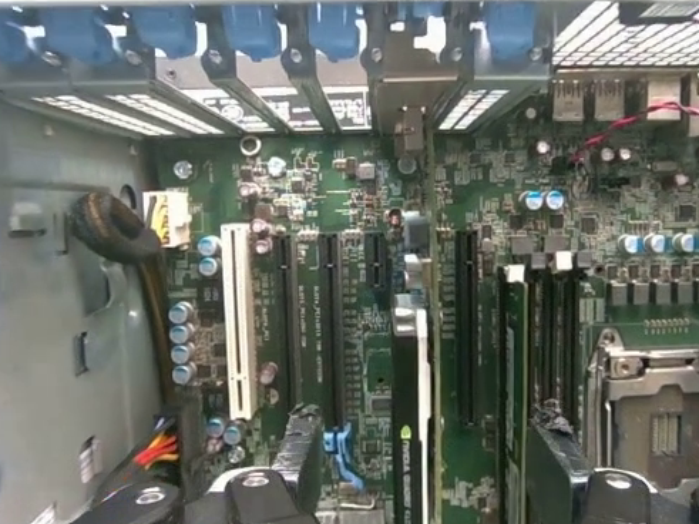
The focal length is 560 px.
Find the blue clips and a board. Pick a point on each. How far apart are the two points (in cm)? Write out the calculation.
Blue clips: at (251, 33), depth ≈ 12.9 cm
Board: at (585, 249), depth ≈ 25.9 cm
Offset in the image plane ≈ 13.0 cm
Depth offset = 25.9 − 12.9 = 13.0 cm
Total distance = √(offset in the image plane² + depth offset²) = √(13.0² + 13.0²) = 18.4 cm
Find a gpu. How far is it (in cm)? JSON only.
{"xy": [413, 419], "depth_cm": 19.0}
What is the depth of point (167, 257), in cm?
25.2
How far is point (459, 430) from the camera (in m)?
0.26
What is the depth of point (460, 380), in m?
0.26
